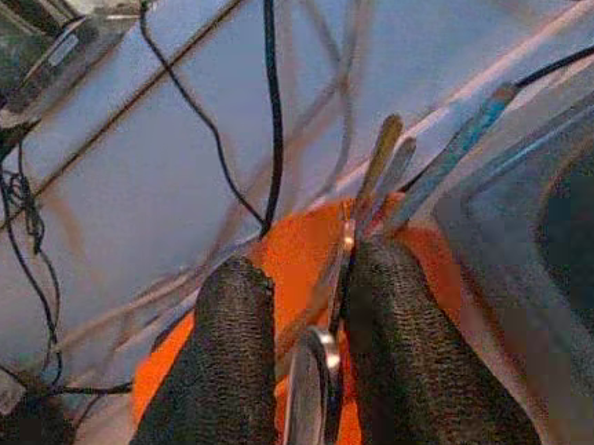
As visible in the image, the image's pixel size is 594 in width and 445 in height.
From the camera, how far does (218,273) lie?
9.3cm

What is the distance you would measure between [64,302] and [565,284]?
43.4 centimetres

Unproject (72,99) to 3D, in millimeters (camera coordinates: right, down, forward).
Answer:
(-175, -95, 426)

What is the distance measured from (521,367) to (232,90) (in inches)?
11.35

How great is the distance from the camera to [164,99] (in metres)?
0.43

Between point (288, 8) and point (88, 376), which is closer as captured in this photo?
point (288, 8)

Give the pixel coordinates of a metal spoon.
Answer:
(306, 425)

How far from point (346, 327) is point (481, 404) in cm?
3.1

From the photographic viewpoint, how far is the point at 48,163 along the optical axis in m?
0.45

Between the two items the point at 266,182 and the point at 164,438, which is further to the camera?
the point at 266,182

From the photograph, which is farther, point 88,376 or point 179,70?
point 88,376

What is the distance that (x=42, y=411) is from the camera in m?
0.51

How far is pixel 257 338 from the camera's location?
0.08 meters

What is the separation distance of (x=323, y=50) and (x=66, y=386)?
39.3 cm

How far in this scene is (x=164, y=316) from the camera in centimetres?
49.4

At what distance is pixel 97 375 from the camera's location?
523 mm

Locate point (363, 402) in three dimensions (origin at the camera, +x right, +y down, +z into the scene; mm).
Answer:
(9, 26, 81)

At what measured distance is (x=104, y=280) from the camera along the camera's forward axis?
503 mm
